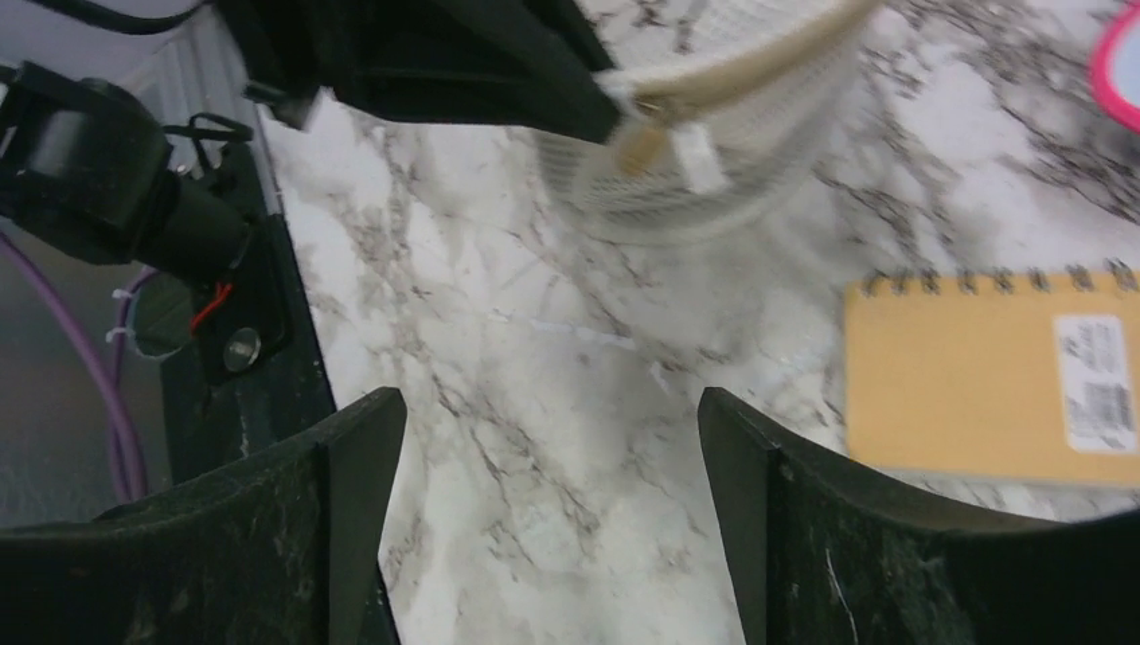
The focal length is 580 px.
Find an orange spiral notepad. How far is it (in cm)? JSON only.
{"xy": [995, 356], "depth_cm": 22.4}
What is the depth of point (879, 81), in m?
0.29
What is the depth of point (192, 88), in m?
0.52
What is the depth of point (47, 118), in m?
0.29
